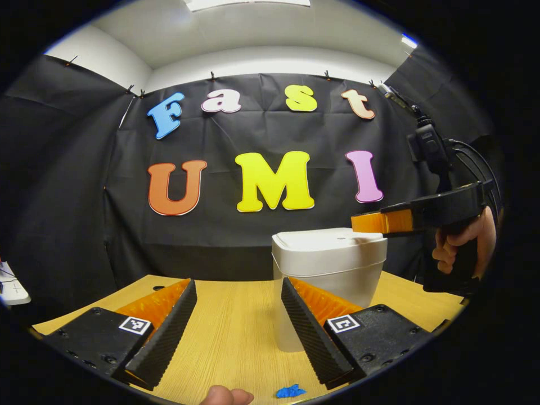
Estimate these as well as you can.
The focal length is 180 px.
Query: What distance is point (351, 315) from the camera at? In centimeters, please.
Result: Estimated at 7.3 cm.
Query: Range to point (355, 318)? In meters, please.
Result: Close to 0.068 m.
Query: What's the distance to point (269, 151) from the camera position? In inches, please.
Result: Depth: 32.9 in.
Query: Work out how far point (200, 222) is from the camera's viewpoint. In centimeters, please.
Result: Close to 73.3 cm.
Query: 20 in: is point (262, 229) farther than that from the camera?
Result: Yes
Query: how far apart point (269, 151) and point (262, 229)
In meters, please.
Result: Somewhere around 0.419 m.
